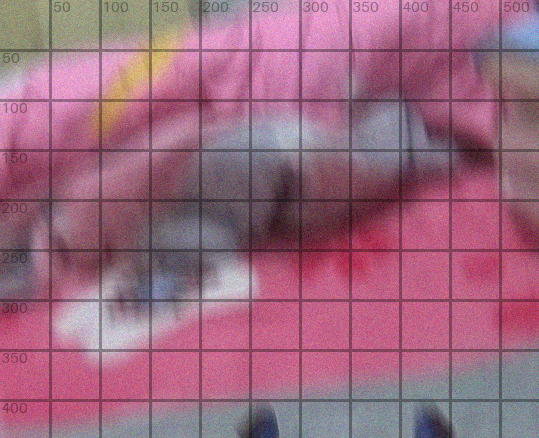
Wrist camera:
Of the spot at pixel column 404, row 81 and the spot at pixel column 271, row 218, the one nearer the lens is the spot at pixel column 271, row 218.
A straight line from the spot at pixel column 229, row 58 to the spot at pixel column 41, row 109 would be 10 inches long.
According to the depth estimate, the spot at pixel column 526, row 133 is 15 inches from the camera.
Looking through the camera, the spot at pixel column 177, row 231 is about 23 inches away.
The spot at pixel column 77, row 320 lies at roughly 21 inches from the camera.
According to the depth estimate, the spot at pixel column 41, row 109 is 24 inches from the camera.
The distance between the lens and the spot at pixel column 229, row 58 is 26 inches.
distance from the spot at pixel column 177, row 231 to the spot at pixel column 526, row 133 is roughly 15 inches
